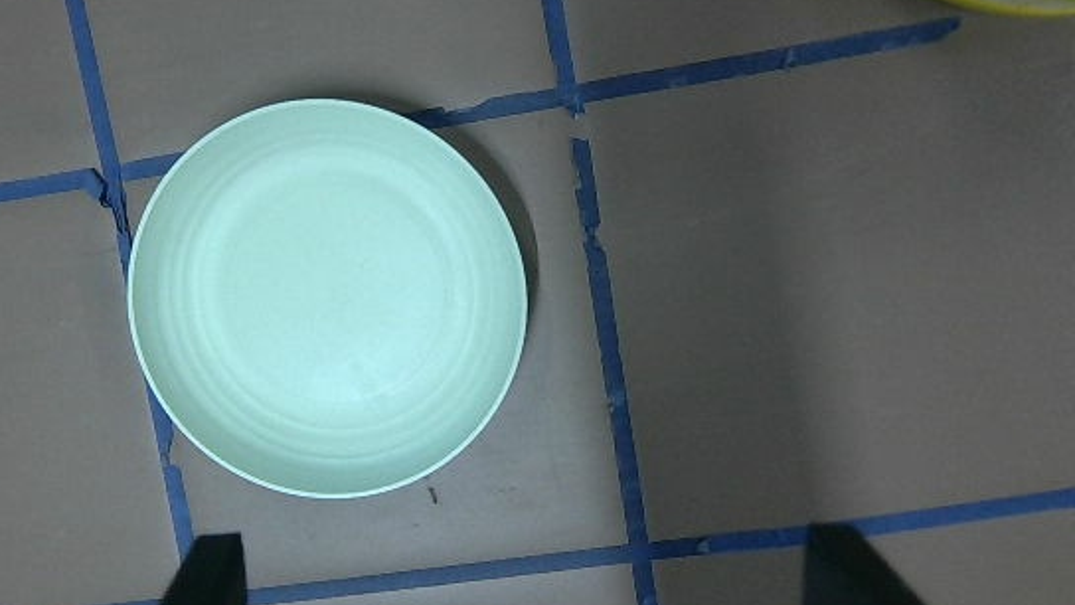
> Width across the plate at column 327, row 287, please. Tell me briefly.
I'd say 0.199 m.
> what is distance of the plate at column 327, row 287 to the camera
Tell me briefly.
0.474 m.
